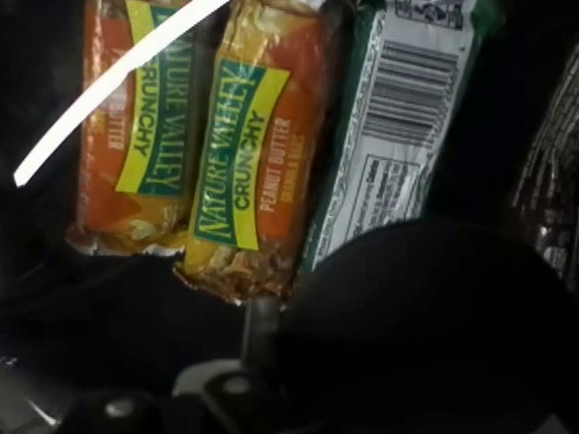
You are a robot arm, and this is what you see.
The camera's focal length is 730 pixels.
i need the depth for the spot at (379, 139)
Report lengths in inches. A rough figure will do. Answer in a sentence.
In this image, the depth of the spot at (379, 139) is roughly 10 inches.
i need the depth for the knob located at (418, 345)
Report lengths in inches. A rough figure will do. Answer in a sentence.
In this image, the depth of the knob located at (418, 345) is roughly 6 inches.
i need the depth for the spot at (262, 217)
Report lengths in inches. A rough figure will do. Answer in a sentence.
In this image, the depth of the spot at (262, 217) is roughly 10 inches.
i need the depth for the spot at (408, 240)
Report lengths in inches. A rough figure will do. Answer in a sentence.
In this image, the depth of the spot at (408, 240) is roughly 6 inches.
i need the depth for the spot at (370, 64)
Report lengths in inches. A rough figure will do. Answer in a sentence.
In this image, the depth of the spot at (370, 64) is roughly 9 inches.
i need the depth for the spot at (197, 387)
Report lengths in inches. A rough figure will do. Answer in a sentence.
In this image, the depth of the spot at (197, 387) is roughly 5 inches.
